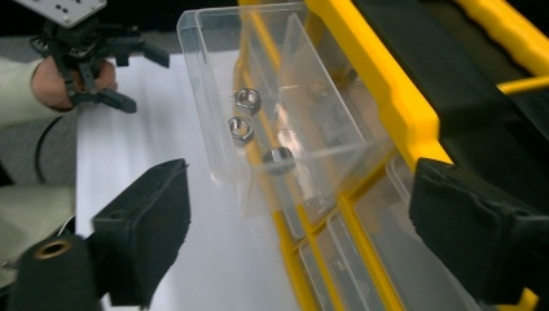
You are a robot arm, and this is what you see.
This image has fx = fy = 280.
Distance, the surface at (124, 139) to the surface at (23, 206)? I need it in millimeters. 183 mm
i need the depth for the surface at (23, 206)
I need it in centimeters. 43.3 cm
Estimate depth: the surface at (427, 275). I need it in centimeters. 15.4 cm
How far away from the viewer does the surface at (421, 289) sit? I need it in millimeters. 160 mm
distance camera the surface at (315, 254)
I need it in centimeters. 28.8 cm
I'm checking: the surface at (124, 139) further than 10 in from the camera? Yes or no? yes
